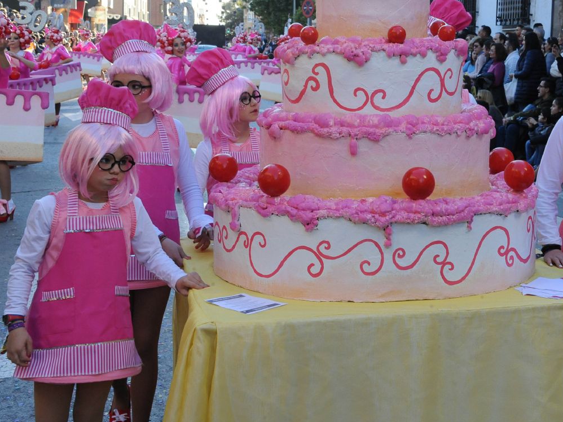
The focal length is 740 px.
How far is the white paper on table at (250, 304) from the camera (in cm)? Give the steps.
Opposite edges: (206, 300), (284, 304)
Physical size ≈ 30.5 cm
Apparent size = √((284 − 206)² + (304 − 300)²) = 78 px
Depth = focal length × physical size / apparent size = 740 × 30.5 / 78 = 289.4 cm
